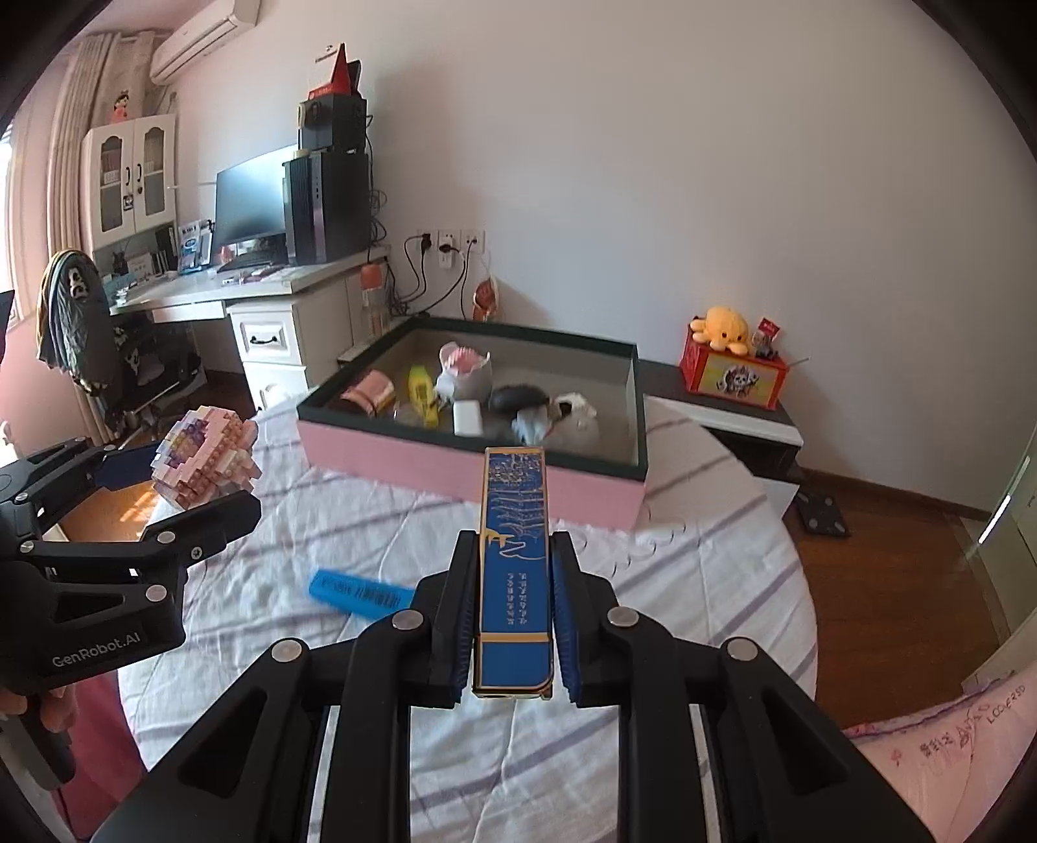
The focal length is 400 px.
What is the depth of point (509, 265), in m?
1.279
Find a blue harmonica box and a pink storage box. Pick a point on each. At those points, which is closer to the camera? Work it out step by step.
Blue harmonica box: at (512, 633), depth ~ 8.5 cm
Pink storage box: at (599, 487), depth ~ 26.7 cm
Compare the depths: 8.5 < 26.7
Closer: blue harmonica box
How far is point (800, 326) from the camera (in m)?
1.116
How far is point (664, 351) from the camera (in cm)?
132.0
